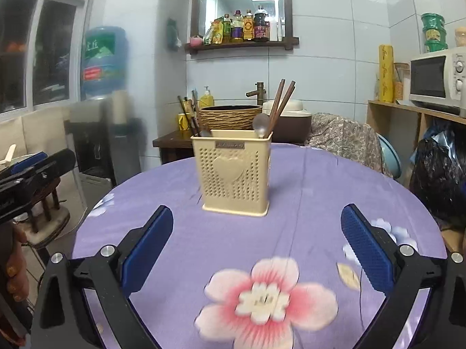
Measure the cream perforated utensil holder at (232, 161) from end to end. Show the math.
Real span ~ 16.5 cm
Endpoints: (228, 212), (231, 130)
Span in the image = sqrt((231 - 228)**2 + (212 - 130)**2) = 82 px
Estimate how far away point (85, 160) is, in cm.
91.3
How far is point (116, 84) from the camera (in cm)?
92.8
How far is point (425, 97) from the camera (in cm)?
73.4
